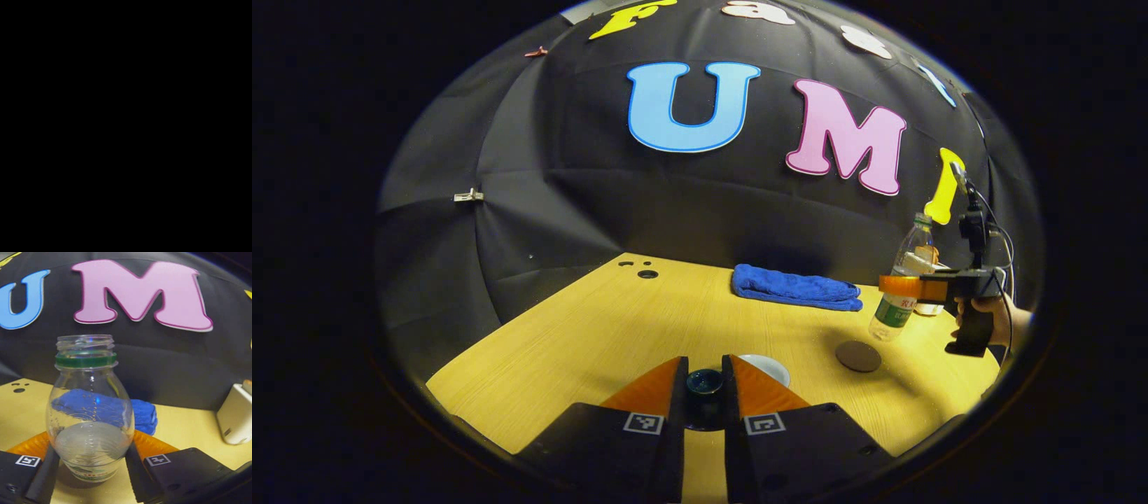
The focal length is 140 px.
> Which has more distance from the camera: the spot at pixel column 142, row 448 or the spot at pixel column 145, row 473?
spot at pixel column 142, row 448
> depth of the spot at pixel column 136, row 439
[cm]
11.9
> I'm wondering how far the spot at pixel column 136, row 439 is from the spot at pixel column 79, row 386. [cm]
7.9
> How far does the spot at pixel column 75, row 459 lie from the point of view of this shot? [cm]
8.4
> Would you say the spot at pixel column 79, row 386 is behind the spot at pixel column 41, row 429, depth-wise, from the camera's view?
no
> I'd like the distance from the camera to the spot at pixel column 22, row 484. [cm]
3.6
